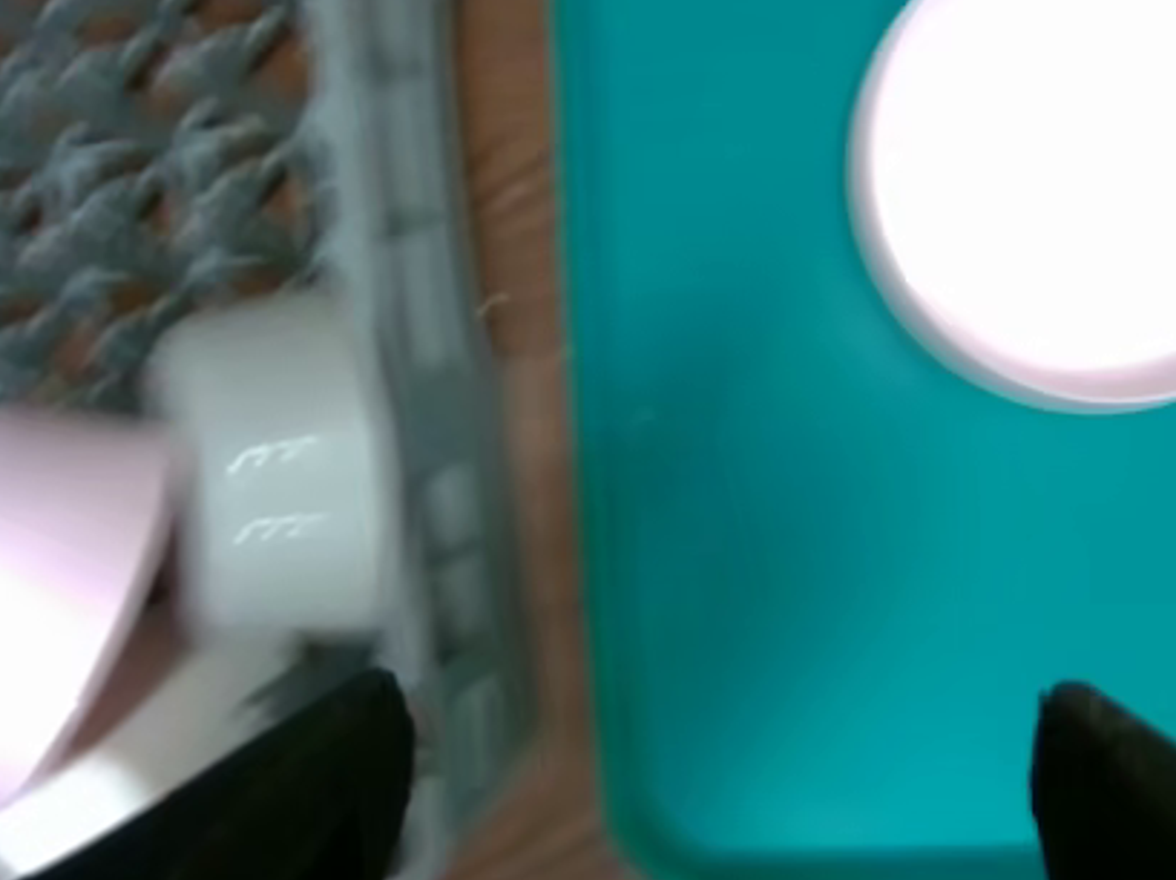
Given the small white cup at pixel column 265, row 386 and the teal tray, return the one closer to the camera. the small white cup
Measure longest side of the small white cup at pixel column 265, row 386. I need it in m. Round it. ~0.10 m
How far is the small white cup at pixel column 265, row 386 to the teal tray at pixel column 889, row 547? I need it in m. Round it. ~0.23 m
